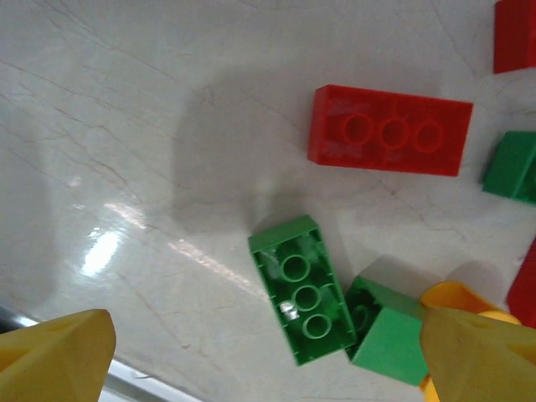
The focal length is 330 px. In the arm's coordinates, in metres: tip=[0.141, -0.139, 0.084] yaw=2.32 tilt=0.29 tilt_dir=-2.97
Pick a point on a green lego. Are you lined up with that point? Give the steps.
Green lego: pixel (289, 253)
Where the gripper would land: (241, 243)
Gap right in the image ≈ 0.019 m
Gap up in the image ≈ 0.001 m
Image right, in the arm's axes = (cos(yaw), sin(yaw)) = (cos(2.32), sin(2.32)) = (-0.681, 0.732)
Image up, in the arm's axes = (-sin(yaw), cos(yaw)) = (-0.732, -0.681)
Move = gap right × image right + gap up × image up = 0.019 × (-0.681, 0.732) + 0.001 × (-0.732, -0.681) = (-0.014, 0.013) m
Target = tip + move = (0.141, -0.139) + (-0.014, 0.013) = (0.127, -0.126) m
Distance to move = √((-0.014)² + 0.013²) = 0.019 m
Lined up (within 0.02 m)? 0.019 < 0.02, so yes
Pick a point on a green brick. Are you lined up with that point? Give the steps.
Green brick: pixel (386, 316)
Where the gripper would land: (241, 243)
Gap right in the image ≈ 0.060 m
Gap up in the image ≈ -0.026 m
Image right, in the arm's axes = (cos(yaw), sin(yaw)) = (cos(2.32), sin(2.32)) = (-0.681, 0.732)
Image up, in the arm's axes = (-sin(yaw), cos(yaw)) = (-0.732, -0.681)
Move = gap right × image right + gap up × image up = 0.060 × (-0.681, 0.732) + (-0.026) × (-0.732, -0.681) = (-0.022, 0.062) m
Target = tip + move = (0.141, -0.139) + (-0.022, 0.062) = (0.119, -0.077) m
Distance to move = √((-0.022)² + 0.062²) = 0.066 m
Lined up (within 0.02 m)? 0.066 ≥ 0.02, so no
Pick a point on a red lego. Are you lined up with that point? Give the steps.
Red lego: pixel (365, 129)
Where the gripper would land: (241, 243)
Gap right in the image ≈ 0.050 m
Gap up in the image ≈ 0.054 m
Image right, in the arm's axes = (cos(yaw), sin(yaw)) = (cos(2.32), sin(2.32)) = (-0.681, 0.732)
Image up, in the arm's axes = (-sin(yaw), cos(yaw)) = (-0.732, -0.681)
Move = gap right × image right + gap up × image up = 0.050 × (-0.681, 0.732) + 0.054 × (-0.732, -0.681) = (-0.074, 0.000) m
Target = tip + move = (0.141, -0.139) + (-0.074, 0.000) = (0.067, -0.139) m
Distance to move = √((-0.074)² + 0.000²) = 0.074 m
Lined up (within 0.02 m)? 0.074 ≥ 0.02, so no
